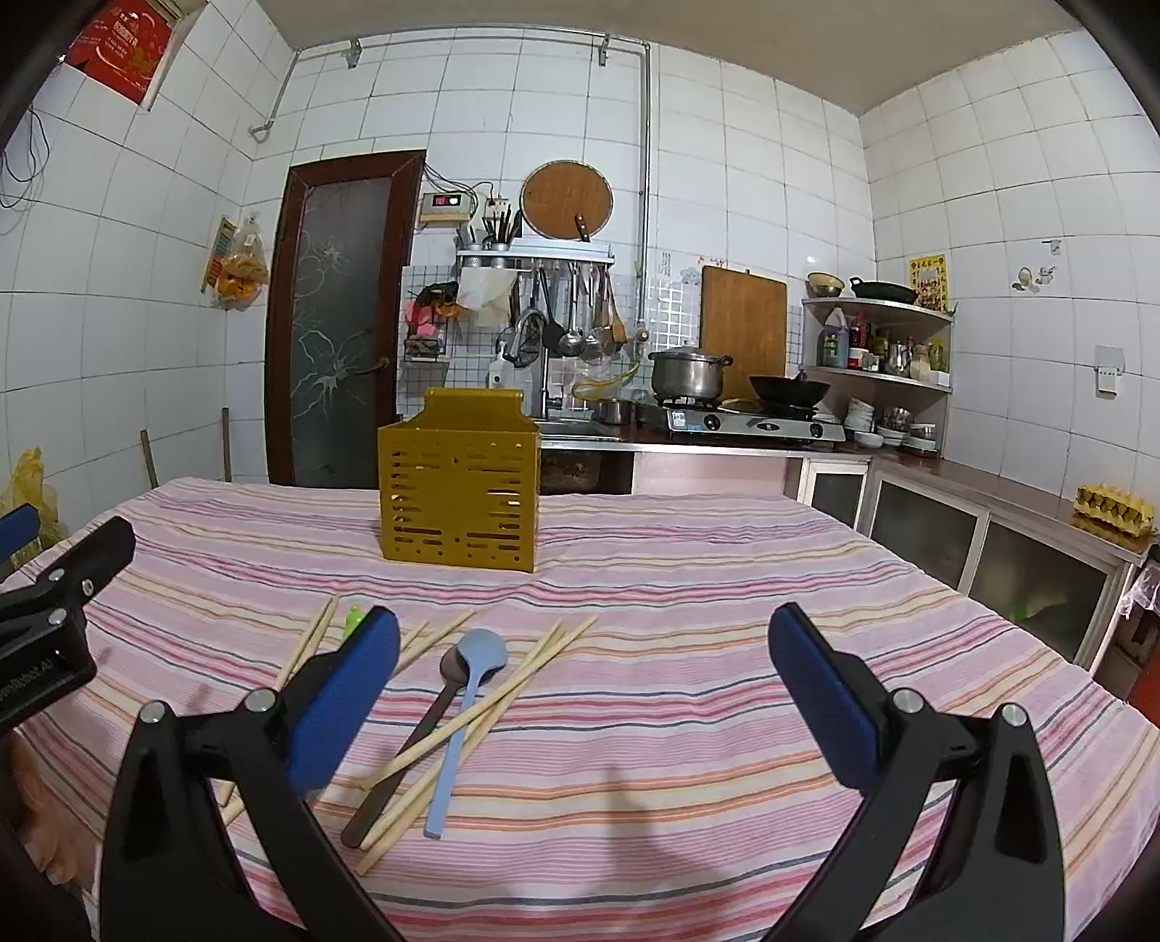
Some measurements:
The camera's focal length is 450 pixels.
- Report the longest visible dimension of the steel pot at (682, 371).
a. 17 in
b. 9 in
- b
